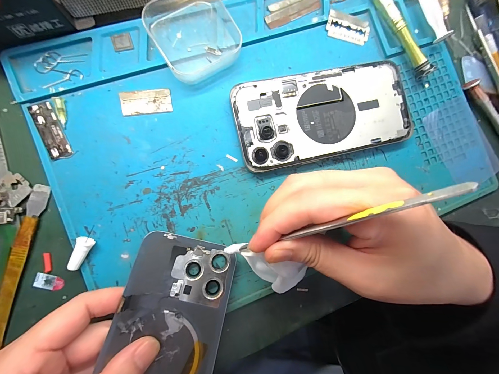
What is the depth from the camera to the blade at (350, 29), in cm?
19.6
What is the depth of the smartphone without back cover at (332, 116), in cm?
18.7
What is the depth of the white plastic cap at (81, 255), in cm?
15.5
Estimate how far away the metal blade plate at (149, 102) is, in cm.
17.1
